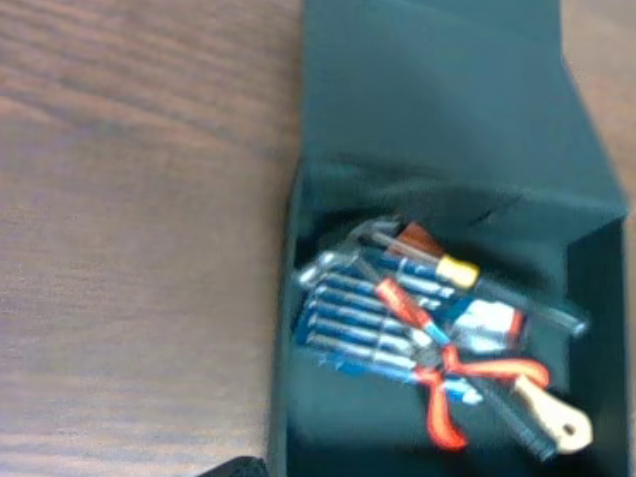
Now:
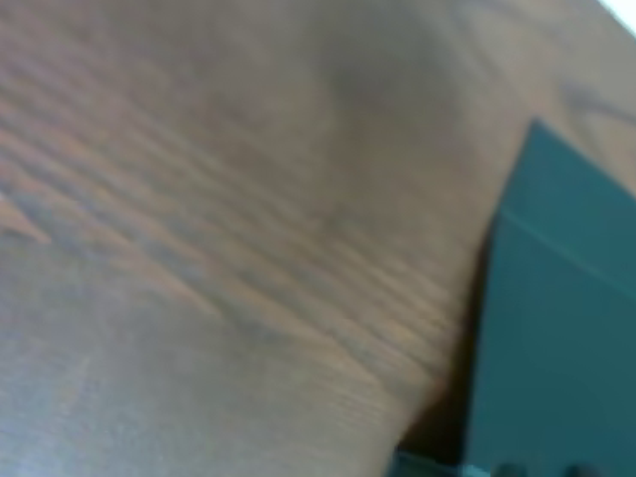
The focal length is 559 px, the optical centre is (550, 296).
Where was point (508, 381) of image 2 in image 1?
[336, 88]
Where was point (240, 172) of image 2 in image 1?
out of view
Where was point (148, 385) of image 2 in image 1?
[11, 188]
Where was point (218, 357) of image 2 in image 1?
[70, 154]
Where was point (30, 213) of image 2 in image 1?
out of view
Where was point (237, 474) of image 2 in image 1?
[135, 248]
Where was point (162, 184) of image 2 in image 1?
out of view
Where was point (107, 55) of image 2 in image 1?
out of view
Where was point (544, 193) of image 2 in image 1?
out of view
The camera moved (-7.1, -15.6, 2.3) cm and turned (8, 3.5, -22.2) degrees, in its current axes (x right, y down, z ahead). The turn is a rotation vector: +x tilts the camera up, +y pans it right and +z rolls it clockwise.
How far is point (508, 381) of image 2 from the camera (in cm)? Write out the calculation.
Match in image 1: (336, 88)
Lens distortion: small
Without the rotation = (336, 88) rotated by (-8, -3.5, 22.2) degrees = (387, 99)
Parallax in y = 99 − 381 = -282 px
Pixels from centre = 99 − 296 = -197 px
Depth = (focal length × move down − pixels from centre × move ahead) / parallax = (559 × (-15.6) − (-197) × 2.3) / (-282) = (-8720.4 − (-453.1)) / (-282) = -8267.3 / (-282) = 29.3 cm
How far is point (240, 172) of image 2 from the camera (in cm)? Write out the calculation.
Match in image 1: out of view, so can't triangulate
Estimated depth ≈ 27.7 cm
